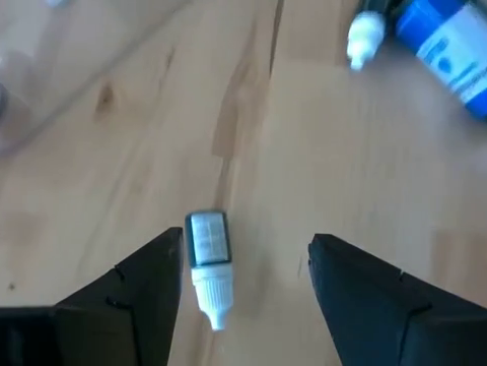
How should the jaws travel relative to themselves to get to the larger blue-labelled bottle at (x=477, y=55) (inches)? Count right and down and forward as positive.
4.2, -2.4, 2.5
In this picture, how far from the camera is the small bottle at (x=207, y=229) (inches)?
5.4
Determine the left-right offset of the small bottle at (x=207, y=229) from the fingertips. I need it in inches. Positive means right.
-0.6
